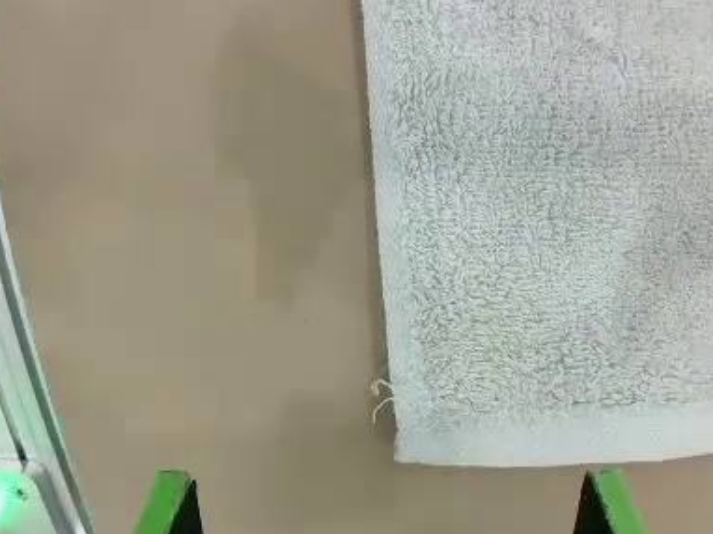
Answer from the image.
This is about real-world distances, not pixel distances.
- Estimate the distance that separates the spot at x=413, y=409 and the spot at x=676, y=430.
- roughly 3.1 in
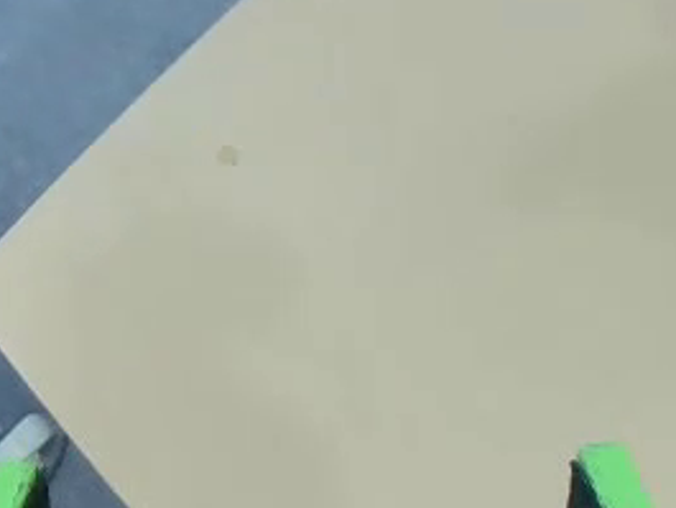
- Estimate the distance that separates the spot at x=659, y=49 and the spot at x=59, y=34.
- roughly 57.2 in
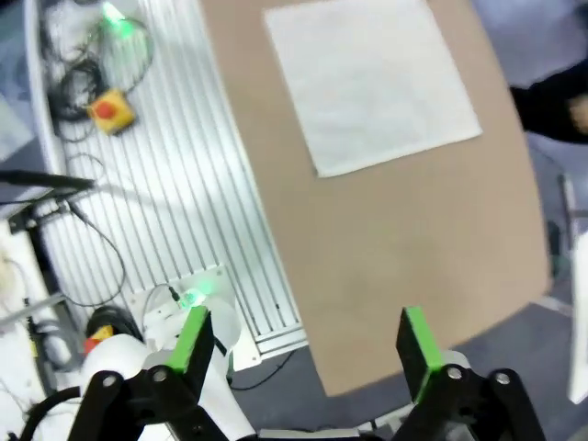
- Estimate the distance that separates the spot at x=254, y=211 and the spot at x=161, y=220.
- roughly 8.0 in
